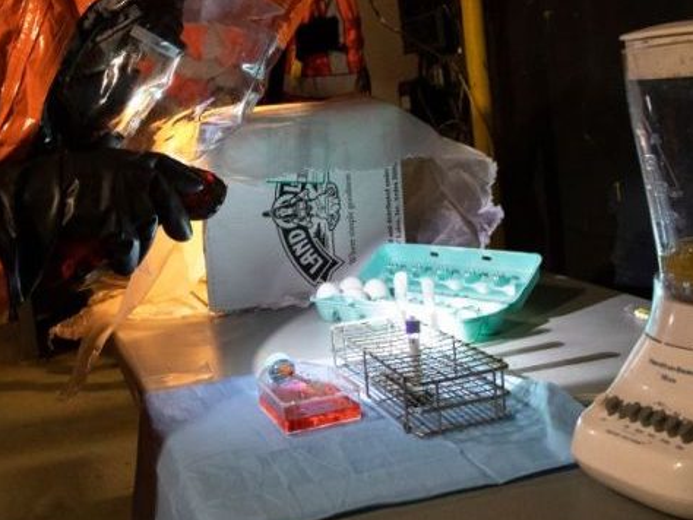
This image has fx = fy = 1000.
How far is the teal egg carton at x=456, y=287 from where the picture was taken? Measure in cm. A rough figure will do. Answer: Depth: 121 cm.
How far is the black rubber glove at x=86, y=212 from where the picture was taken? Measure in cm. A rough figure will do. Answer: Depth: 83 cm.
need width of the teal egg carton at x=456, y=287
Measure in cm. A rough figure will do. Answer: Best guess: 10 cm.
